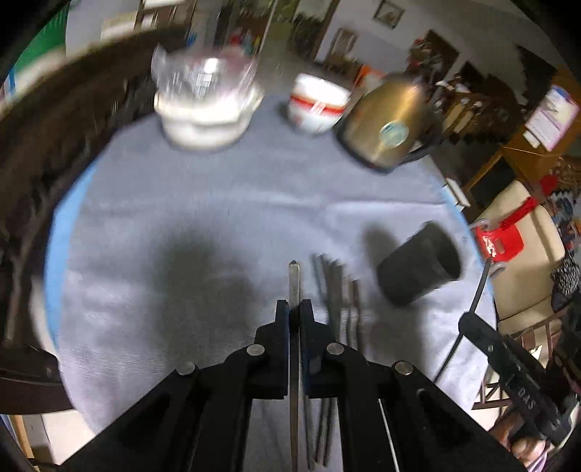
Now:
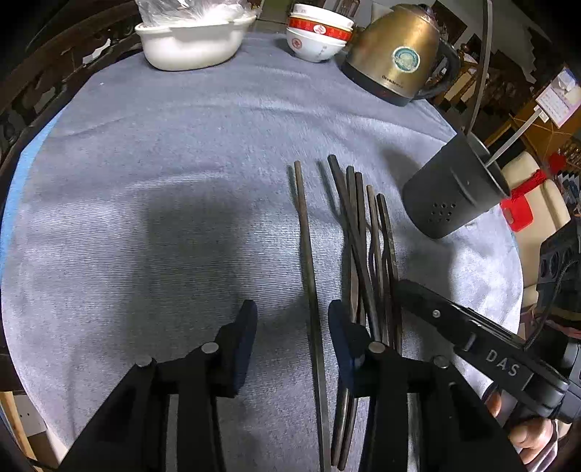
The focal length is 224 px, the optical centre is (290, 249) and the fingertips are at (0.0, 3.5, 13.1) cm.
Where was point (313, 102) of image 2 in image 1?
[310, 191]
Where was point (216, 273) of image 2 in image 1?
[226, 344]
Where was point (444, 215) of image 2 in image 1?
[410, 288]
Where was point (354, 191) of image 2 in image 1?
[337, 281]
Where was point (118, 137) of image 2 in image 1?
[151, 224]
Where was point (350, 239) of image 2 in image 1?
[331, 318]
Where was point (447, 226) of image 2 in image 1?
[413, 295]
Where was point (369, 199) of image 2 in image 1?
[348, 285]
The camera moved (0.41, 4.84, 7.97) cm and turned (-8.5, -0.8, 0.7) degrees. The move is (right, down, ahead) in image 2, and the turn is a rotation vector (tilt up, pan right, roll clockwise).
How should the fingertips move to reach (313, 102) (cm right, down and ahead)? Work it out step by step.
Match in image 1: (310, 191)
Lens distortion: too large to triangulate
Estimated depth ≈ 24.0 cm
Right of the camera ≈ 3.0 cm
Down from the camera ≈ -18.8 cm
From the fingertips = (right, down, depth) - fingertips = (3.0, -18.8, 24.0) - (0.0, 3.5, 13.1) = (3.0, -22.3, 10.9) cm
Between the fingers? no
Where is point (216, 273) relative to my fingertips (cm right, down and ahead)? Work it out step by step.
Match in image 1: (226, 344)
Lens distortion: too large to triangulate
Estimated depth ≈ 13.7 cm
Right of the camera ≈ -4.7 cm
Down from the camera ≈ 1.5 cm
From the fingertips = (right, down, depth) - fingertips = (-4.7, 1.5, 13.7) - (0.0, 3.5, 13.1) = (-4.7, -2.0, 0.6) cm
Between the fingers? maybe
